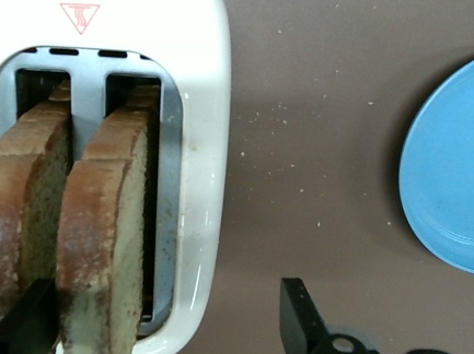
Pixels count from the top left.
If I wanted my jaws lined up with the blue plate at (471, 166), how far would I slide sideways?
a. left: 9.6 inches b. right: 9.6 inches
b
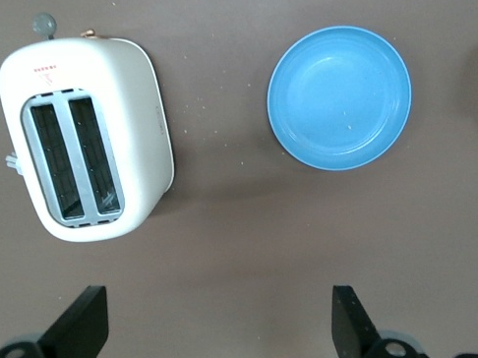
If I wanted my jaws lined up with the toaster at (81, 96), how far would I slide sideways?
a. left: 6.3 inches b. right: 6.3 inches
a
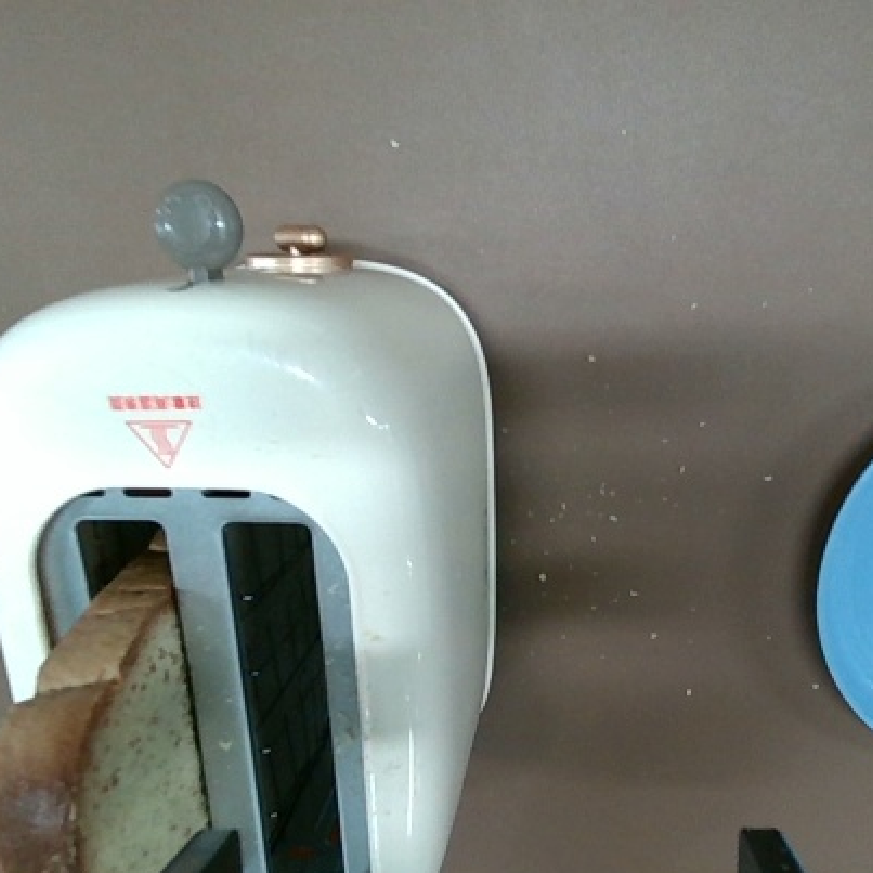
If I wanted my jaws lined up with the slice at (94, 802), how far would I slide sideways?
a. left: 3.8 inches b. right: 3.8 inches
a
